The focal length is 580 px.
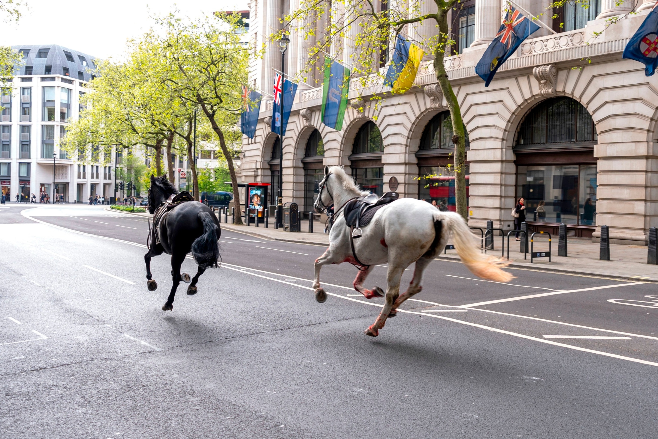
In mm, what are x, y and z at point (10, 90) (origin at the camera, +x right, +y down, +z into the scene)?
(-17261, -6992, 31406)

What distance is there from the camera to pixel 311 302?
10078 millimetres

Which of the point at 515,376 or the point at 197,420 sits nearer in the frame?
the point at 197,420

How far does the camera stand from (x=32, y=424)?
462 cm

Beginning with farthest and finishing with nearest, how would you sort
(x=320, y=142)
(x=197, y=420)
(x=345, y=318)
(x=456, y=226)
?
(x=320, y=142) > (x=345, y=318) > (x=456, y=226) > (x=197, y=420)

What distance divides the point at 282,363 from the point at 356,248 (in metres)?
2.30

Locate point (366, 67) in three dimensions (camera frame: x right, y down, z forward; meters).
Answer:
(1.58, -6.48, 24.72)

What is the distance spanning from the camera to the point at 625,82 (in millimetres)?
22922

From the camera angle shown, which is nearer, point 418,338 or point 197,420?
point 197,420

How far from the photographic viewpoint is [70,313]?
891cm

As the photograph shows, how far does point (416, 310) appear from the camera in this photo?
948 centimetres

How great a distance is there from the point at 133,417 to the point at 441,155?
28.3m

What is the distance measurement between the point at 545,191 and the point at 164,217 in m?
21.9

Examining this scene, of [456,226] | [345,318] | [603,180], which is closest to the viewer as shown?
[456,226]

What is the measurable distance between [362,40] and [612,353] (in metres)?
17.1

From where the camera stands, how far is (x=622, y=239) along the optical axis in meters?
23.1

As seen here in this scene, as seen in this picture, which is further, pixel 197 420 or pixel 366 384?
pixel 366 384

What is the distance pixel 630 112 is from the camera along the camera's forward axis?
2283 centimetres

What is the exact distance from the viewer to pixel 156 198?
10805 mm

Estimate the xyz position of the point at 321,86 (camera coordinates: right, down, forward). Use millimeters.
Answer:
(-566, -9646, 42000)

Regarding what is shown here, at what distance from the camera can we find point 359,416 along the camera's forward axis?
4812 millimetres

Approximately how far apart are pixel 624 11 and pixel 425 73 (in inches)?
401

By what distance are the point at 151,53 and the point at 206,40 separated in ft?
15.6
